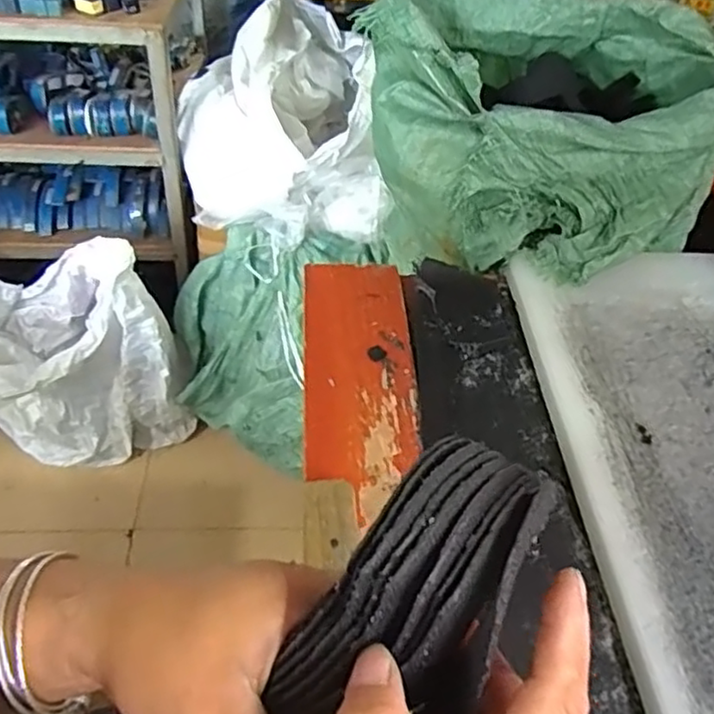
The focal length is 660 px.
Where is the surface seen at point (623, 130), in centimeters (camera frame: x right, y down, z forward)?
(31.3, -26.9, 74.3)

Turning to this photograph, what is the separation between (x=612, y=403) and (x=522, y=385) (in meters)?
0.092

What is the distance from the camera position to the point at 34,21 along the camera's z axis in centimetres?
118.4

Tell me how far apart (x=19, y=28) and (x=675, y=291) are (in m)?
1.226

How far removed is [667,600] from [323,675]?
36.7cm

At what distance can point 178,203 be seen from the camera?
1.685 meters

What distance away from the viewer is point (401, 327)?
72.4 centimetres

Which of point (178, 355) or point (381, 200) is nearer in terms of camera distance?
point (381, 200)

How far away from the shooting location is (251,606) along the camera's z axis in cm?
28.0

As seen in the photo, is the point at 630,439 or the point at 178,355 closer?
the point at 630,439

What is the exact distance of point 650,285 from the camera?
761 mm

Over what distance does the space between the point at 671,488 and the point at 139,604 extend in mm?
473

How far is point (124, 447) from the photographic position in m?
1.726

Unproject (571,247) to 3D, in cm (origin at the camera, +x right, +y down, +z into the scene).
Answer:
(24.7, -13.2, 74.9)

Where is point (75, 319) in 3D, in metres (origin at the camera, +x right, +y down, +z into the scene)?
(-0.669, -0.102, 1.581)

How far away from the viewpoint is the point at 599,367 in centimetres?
67.3

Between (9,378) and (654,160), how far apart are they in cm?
134.3

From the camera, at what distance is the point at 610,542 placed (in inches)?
21.83

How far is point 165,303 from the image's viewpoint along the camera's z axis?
6.127 feet

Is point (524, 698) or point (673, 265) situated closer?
point (524, 698)

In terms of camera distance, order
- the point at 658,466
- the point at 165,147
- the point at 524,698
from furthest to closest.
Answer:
the point at 165,147 > the point at 658,466 > the point at 524,698

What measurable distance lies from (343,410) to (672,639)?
31.4cm

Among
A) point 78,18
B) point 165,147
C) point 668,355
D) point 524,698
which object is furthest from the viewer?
point 165,147
